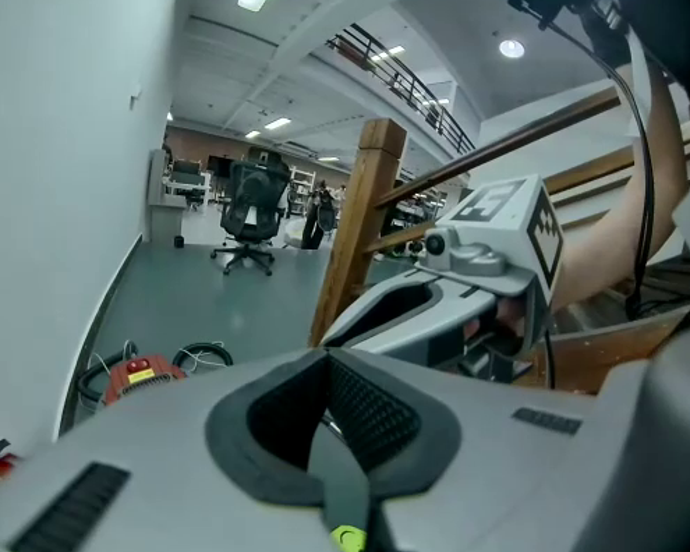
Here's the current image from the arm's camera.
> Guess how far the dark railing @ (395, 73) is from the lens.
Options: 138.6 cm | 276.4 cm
276.4 cm
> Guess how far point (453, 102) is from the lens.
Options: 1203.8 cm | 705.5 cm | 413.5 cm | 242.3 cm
413.5 cm
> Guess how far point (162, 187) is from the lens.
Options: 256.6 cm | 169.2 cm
169.2 cm
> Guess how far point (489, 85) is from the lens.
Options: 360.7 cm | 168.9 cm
360.7 cm
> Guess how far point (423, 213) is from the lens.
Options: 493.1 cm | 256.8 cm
493.1 cm
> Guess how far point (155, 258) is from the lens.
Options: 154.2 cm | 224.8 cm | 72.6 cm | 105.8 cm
154.2 cm
